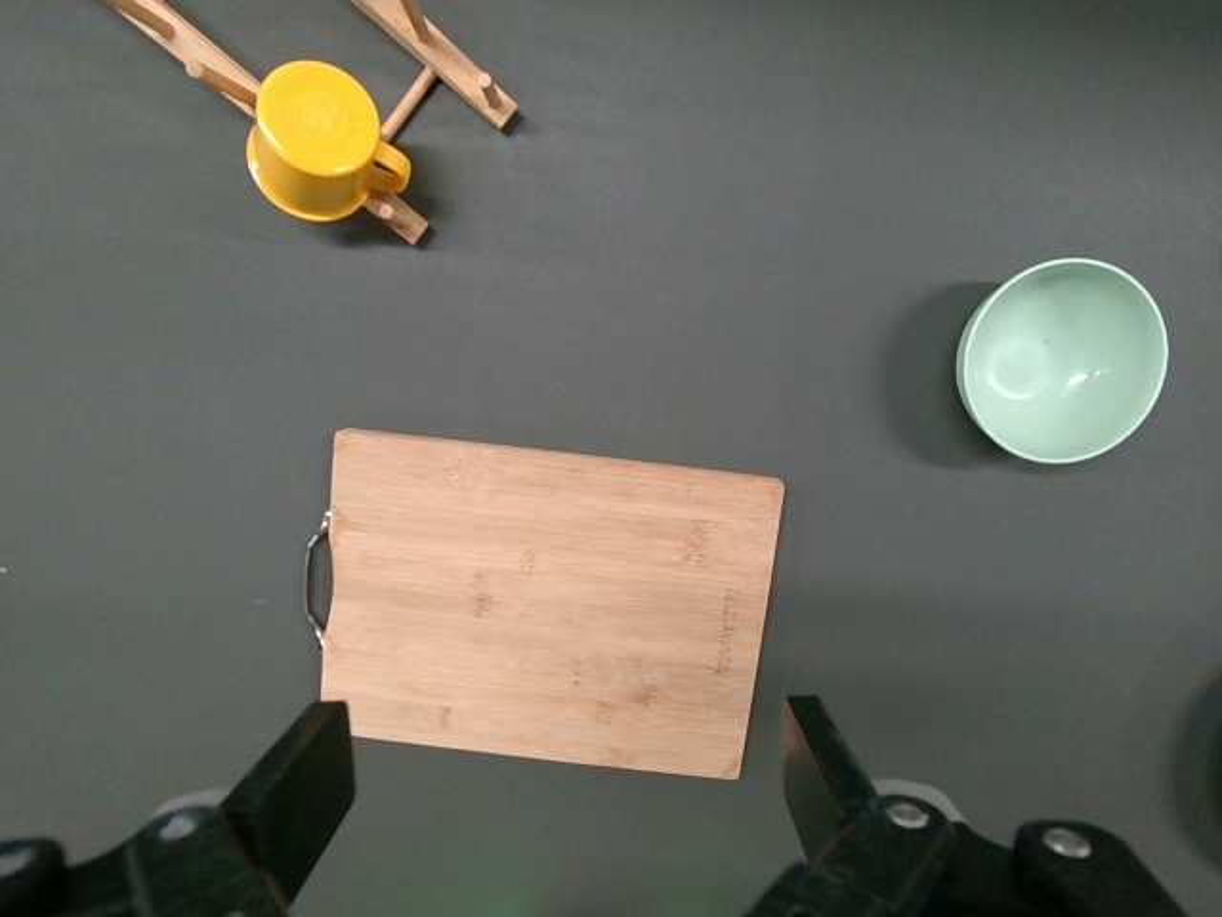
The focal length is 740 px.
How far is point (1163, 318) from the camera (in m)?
0.530
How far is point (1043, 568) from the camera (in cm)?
55.7
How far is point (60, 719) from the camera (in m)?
0.582
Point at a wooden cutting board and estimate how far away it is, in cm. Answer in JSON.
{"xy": [558, 606], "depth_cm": 55.5}
